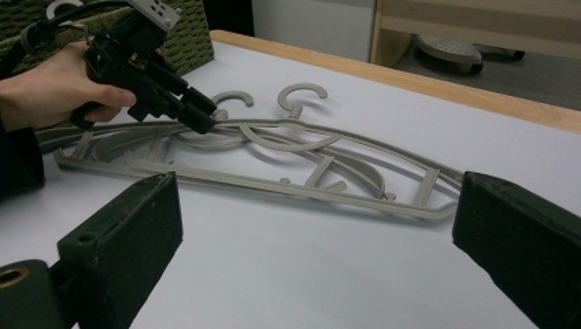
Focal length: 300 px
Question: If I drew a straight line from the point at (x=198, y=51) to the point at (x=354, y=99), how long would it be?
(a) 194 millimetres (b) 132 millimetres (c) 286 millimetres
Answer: c

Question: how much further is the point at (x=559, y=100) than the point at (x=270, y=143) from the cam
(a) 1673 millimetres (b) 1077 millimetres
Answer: b

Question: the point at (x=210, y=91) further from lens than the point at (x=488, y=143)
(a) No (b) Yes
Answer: b

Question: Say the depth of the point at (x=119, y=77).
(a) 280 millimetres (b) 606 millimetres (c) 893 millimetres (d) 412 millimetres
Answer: a

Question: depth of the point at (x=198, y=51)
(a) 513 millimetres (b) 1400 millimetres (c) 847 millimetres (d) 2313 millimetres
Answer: a

